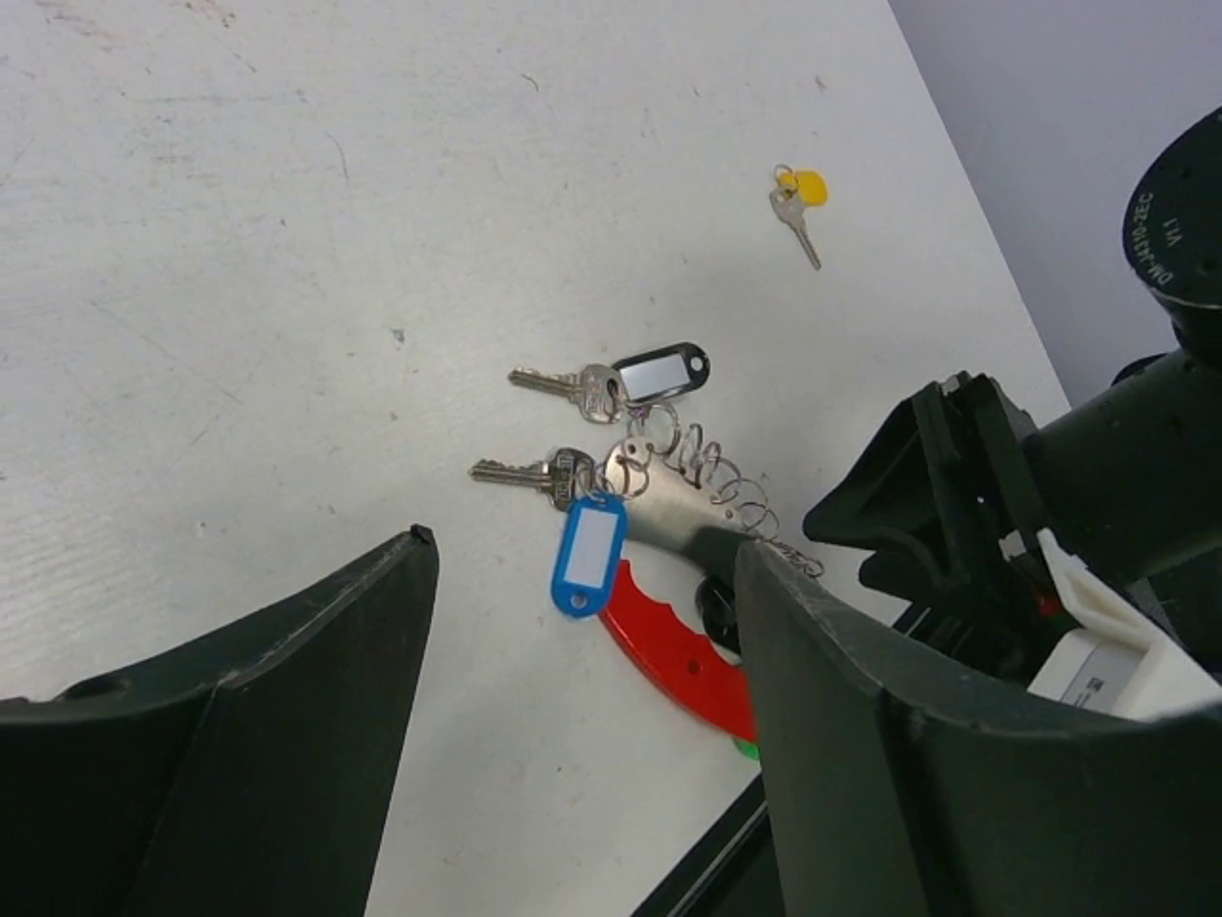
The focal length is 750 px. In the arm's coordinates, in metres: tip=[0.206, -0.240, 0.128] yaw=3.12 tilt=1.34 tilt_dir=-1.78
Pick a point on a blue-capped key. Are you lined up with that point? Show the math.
Blue-capped key: at (596, 530)
Spot straight below the gripper: (366, 629)
Gap right in the image ≈ 0.080 m
Gap up in the image ≈ 0.046 m
Image right, in the arm's axes = (cos(yaw), sin(yaw)) = (cos(3.12), sin(3.12)) = (-1.000, 0.022)
Image up, in the arm's axes = (-sin(yaw), cos(yaw)) = (-0.022, -1.000)
Move = gap right * image right + gap up * image up = 0.080 * (-1.000, 0.022) + 0.046 * (-0.022, -1.000) = (-0.081, -0.044) m
Target = tip + move = (0.206, -0.240) + (-0.081, -0.044) = (0.125, -0.284) m
Distance to move = sqrt((-0.081)^2 + (-0.044)^2) = 0.092 m
Lined up (within 0.02 m)? 0.092 >= 0.02, so no
